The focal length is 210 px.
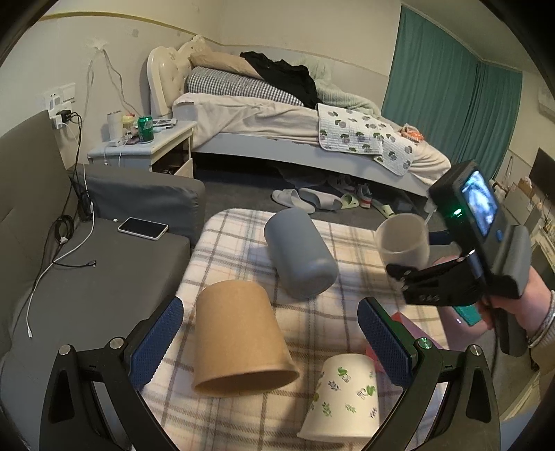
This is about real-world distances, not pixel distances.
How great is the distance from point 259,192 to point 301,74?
2.991ft

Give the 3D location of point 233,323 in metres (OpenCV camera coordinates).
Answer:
(-0.026, 0.064, 0.148)

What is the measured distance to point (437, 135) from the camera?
217.8 centimetres

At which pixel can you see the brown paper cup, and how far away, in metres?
(239,333), 0.141 metres

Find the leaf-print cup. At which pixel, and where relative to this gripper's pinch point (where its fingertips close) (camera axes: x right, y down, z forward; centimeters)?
(343, 396), offset (6.0, 9.1, -0.2)

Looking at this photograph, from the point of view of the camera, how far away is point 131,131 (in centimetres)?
81.5

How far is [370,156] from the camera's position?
1147 mm

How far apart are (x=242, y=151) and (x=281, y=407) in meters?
1.26

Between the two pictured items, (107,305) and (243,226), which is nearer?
(243,226)

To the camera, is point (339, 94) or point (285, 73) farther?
point (339, 94)

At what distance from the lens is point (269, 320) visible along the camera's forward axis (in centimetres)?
16.6

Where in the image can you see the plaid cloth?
(243, 236)

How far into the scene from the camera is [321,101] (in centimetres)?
129.0

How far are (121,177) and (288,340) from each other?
0.66 meters

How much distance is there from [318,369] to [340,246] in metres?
0.21

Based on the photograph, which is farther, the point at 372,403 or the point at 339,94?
the point at 339,94

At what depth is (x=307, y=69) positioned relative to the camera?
1.14m

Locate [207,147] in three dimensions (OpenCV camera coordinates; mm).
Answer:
(-381, -557, 1206)

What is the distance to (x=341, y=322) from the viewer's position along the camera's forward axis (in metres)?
0.24

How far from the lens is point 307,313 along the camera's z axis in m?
0.25

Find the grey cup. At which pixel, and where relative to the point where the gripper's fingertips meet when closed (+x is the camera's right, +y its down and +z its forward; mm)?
(298, 253), offset (33, -17, 108)
